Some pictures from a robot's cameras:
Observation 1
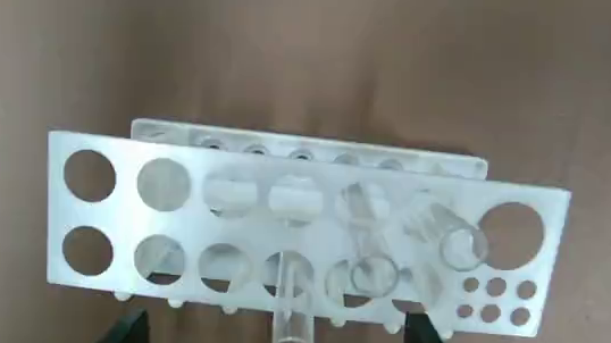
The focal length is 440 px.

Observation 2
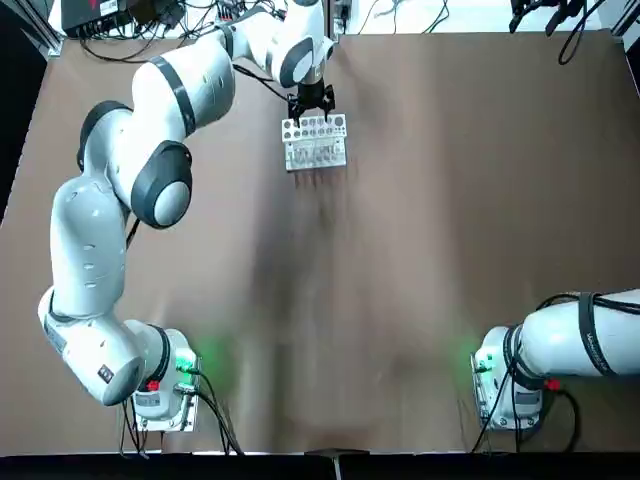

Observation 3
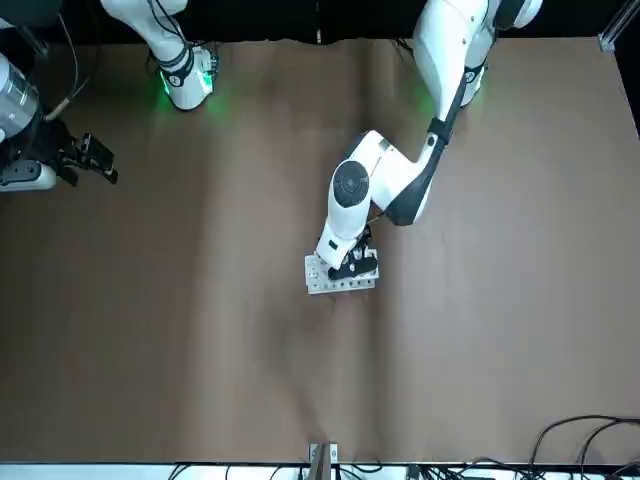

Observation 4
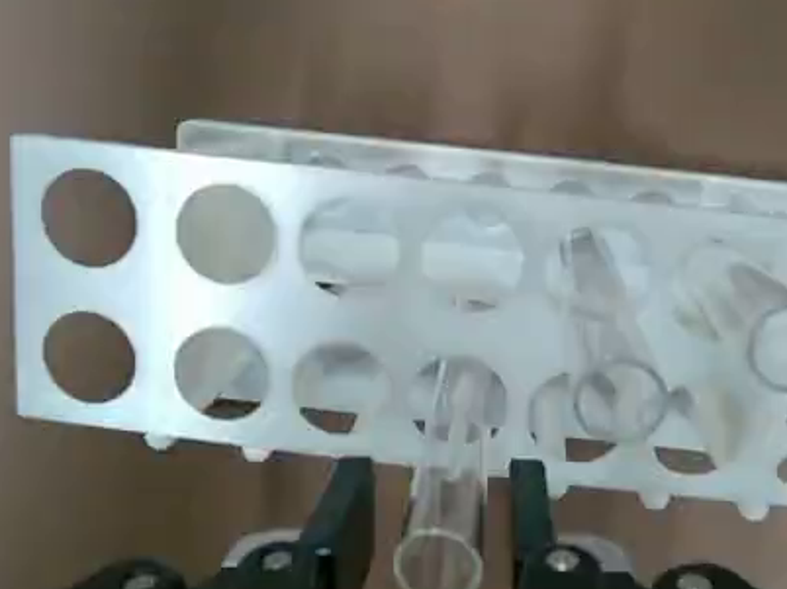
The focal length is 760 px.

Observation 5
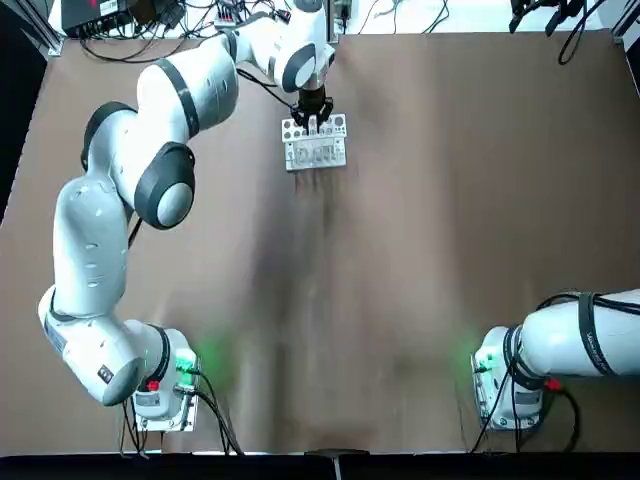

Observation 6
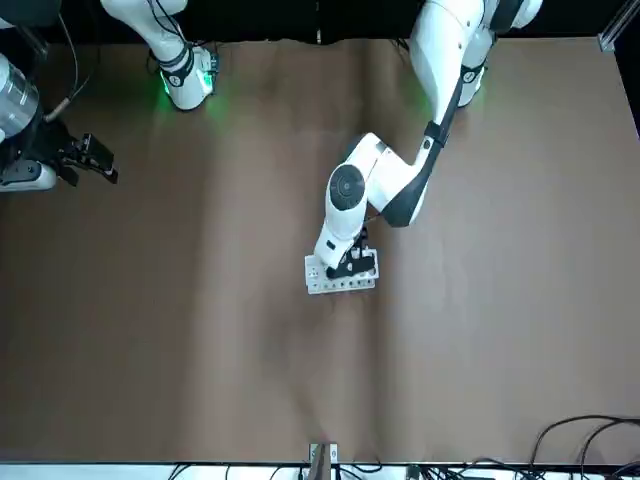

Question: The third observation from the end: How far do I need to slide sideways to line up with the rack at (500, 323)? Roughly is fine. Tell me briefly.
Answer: Probably 12 mm right.

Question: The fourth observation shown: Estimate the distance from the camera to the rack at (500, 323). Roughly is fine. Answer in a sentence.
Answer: It's roughly 170 mm from the lens.

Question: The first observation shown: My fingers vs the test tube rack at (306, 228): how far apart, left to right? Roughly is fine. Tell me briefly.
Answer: Best guess: 9 mm right.

